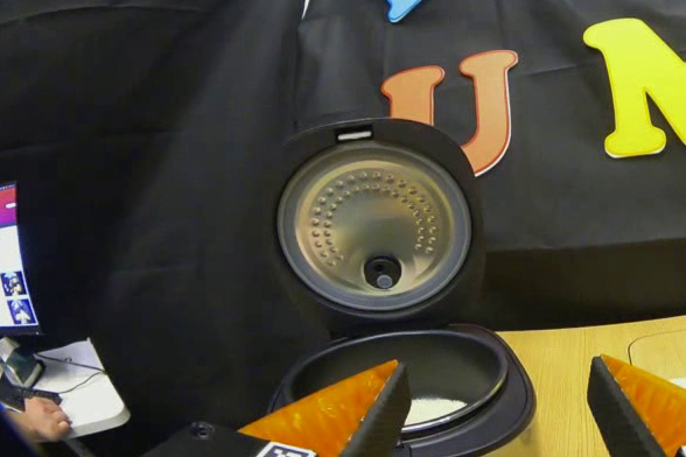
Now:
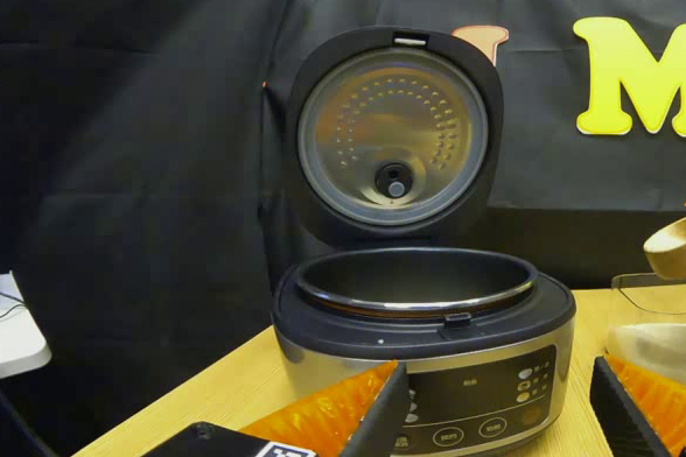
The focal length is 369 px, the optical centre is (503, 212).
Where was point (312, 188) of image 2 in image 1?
[306, 285]
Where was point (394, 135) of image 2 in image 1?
[372, 230]
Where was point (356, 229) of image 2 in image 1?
[355, 317]
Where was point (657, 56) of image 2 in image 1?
[683, 55]
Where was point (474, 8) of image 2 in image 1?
[478, 33]
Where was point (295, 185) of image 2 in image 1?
[293, 283]
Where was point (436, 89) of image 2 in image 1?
[401, 178]
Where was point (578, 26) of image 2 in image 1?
[589, 34]
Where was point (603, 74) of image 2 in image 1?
[625, 86]
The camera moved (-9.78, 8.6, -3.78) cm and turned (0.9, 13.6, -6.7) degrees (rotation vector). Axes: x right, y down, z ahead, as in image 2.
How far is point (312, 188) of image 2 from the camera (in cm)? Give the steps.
In image 1: (306, 285)
Lens distortion: too large to triangulate
Estimated depth ≈ 30.2 cm
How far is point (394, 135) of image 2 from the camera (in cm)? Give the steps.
In image 1: (372, 230)
Lens distortion: too large to triangulate
Estimated depth ≈ 33.8 cm
